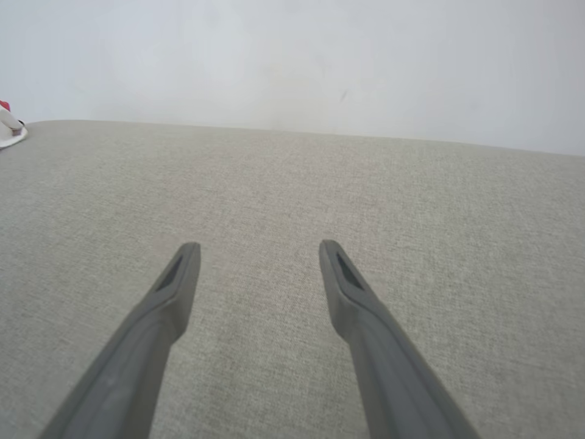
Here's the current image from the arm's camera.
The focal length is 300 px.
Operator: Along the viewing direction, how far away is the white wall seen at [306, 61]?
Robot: Around 477 mm.
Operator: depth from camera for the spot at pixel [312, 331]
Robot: Around 141 mm.
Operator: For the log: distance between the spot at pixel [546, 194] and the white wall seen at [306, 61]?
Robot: Around 373 mm.
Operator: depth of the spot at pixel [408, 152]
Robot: Around 304 mm.
